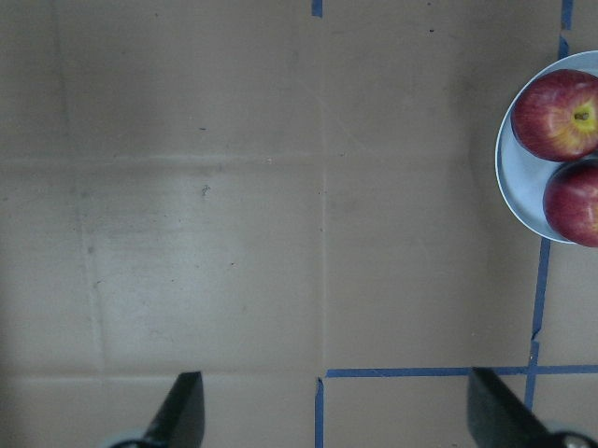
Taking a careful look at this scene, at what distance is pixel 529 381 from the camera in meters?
0.486

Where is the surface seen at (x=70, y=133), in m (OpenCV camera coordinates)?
(-0.228, -0.091, 0.429)

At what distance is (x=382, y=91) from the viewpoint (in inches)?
16.61

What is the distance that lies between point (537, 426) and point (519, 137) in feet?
1.126

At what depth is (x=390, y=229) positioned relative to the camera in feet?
1.477

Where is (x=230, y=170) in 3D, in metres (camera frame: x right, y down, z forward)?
(-0.070, -0.056, 0.438)

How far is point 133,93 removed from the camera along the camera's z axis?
1.384 feet

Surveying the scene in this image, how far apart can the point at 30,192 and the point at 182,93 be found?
188 millimetres

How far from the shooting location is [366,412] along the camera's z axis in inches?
19.47

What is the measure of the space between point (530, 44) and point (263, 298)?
36.5 centimetres

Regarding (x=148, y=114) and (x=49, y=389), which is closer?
(x=148, y=114)

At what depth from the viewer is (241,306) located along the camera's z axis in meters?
0.468

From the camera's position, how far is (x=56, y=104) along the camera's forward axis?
1.389 feet

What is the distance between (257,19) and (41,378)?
450 millimetres

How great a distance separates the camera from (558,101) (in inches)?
14.11

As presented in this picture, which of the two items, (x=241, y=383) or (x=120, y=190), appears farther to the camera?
(x=241, y=383)

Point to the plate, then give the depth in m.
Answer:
(519, 177), 0.431 m

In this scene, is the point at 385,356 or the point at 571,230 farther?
the point at 385,356
